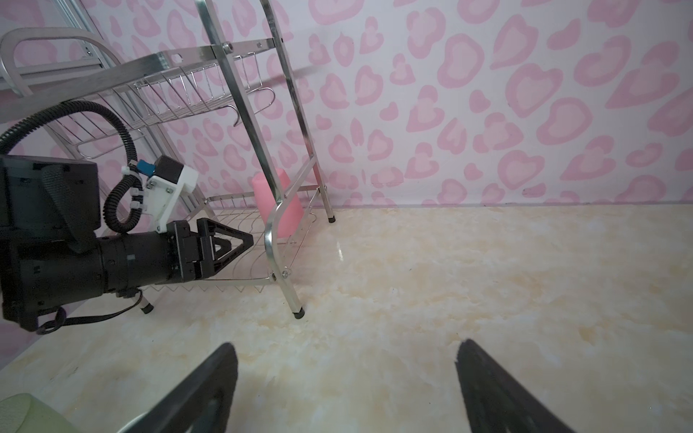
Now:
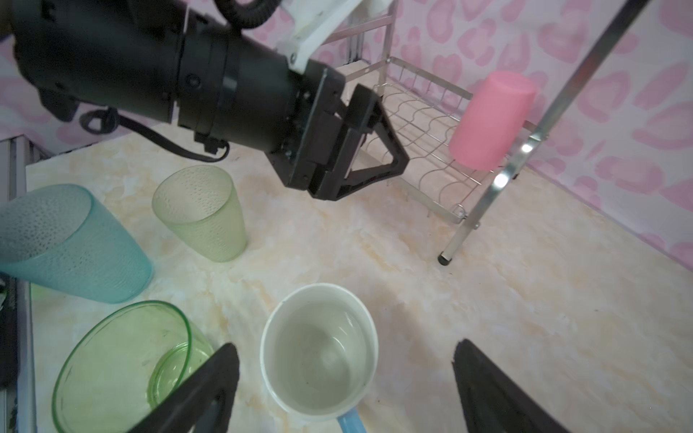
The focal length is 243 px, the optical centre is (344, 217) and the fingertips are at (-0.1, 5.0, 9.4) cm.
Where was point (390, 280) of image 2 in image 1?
[257, 366]
